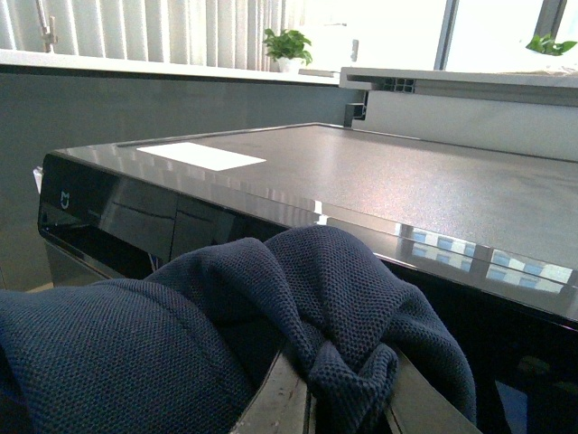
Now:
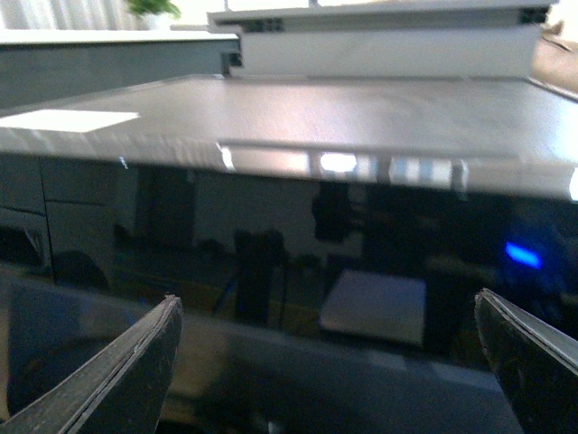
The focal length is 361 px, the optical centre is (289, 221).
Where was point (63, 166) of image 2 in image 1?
[186, 203]
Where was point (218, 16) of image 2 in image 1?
[351, 72]
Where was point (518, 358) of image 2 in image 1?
on the gripper
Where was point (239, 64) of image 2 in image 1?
[363, 119]
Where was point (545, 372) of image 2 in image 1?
on the gripper
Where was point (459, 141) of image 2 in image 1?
out of view
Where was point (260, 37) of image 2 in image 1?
[388, 95]
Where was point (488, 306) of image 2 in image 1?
on the gripper
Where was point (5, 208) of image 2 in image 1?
[130, 228]
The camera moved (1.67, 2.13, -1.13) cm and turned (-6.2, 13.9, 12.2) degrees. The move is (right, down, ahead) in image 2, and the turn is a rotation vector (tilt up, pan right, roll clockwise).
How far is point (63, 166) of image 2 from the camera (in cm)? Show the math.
In image 1: (186, 203)
Lens distortion: small
Without the rotation = (186, 203) rotated by (6.2, -13.9, -12.2) degrees = (75, 194)
Parallax in y = 194 - 166 = 28 px
Pixels from centre = 194 - 221 = -27 px
Depth = (focal length * move down - pixels from centre * move ahead) / parallax = (361 * 2.13 - (-27) * (-1.13)) / 28 = (768.93 - 30.51) / 28 = 738.42 / 28 = 26.4 cm
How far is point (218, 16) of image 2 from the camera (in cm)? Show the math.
In image 1: (351, 72)
Lens distortion: small
Without the rotation = (351, 72) rotated by (6.2, -13.9, -12.2) degrees = (225, 23)
Parallax in x = 225 - 218 = 7 px, too small to triangulate
Depth by eye ≈ 71.5 cm
